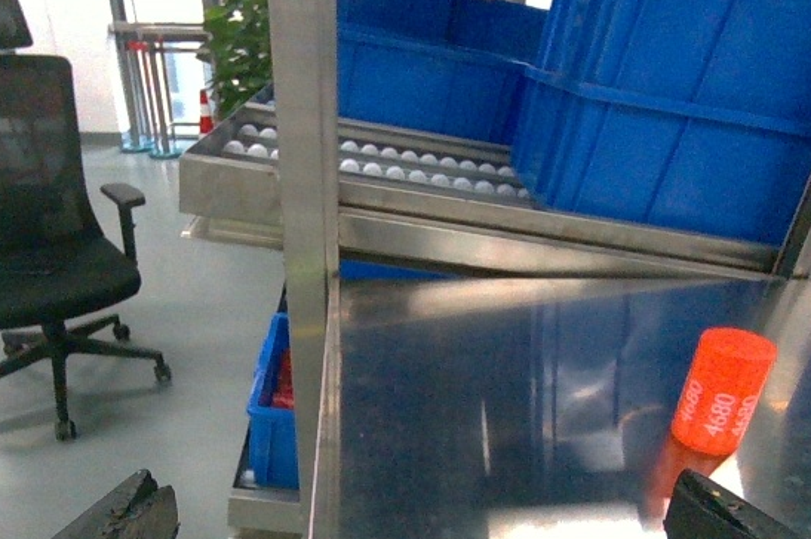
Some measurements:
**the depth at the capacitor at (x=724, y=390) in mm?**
412mm

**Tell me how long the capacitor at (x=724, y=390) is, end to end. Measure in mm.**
93mm

